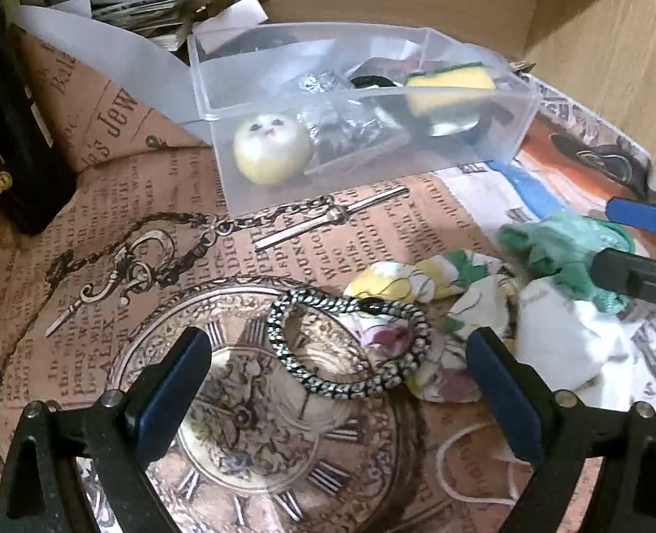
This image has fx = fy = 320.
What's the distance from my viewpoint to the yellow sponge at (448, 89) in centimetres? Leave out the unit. 16.4
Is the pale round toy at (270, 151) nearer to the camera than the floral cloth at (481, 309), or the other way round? floral cloth
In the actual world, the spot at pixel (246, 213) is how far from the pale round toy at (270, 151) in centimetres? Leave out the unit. 4.5
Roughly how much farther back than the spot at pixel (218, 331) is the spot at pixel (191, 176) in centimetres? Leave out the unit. 7.1
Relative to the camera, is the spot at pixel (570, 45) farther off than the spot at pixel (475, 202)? Yes.
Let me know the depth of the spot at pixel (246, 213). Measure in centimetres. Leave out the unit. 18.7
